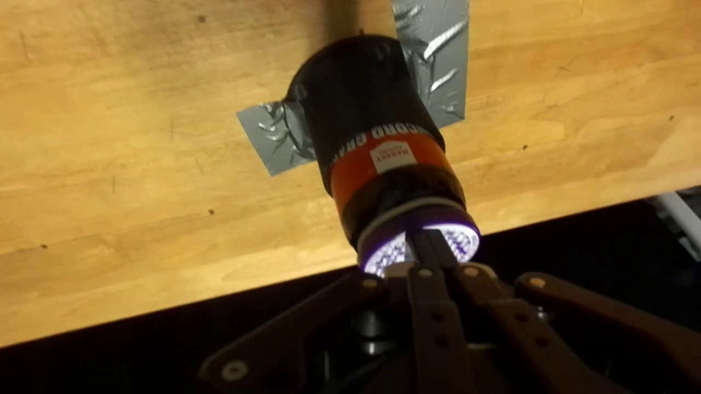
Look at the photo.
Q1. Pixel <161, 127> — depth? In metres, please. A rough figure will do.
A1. Approx. 0.27 metres

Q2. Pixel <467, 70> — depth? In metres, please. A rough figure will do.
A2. Approx. 0.29 metres

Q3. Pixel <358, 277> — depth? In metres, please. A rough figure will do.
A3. Approx. 0.12 metres

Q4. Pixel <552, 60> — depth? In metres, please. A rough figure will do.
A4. Approx. 0.31 metres

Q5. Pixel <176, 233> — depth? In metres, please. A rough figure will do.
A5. Approx. 0.36 metres

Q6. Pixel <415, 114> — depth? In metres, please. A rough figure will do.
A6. Approx. 0.23 metres

